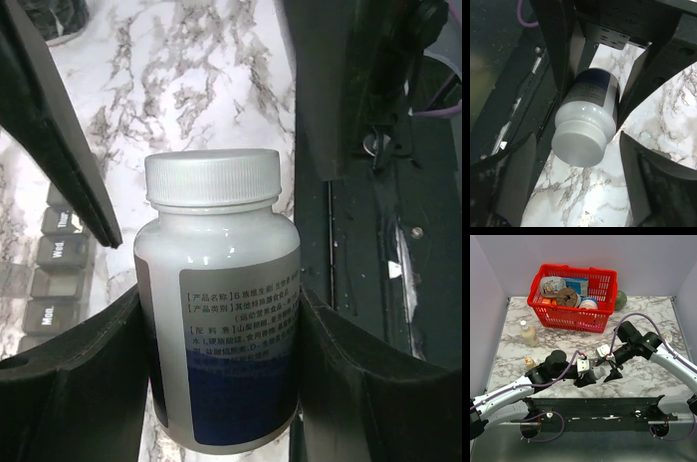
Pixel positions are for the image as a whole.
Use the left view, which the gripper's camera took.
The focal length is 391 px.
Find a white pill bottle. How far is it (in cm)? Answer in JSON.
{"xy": [217, 329], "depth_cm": 10.1}
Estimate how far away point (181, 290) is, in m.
0.099
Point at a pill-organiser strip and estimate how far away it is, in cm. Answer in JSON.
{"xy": [52, 283], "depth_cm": 31.8}
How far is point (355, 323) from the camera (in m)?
0.326
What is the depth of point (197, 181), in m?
0.096
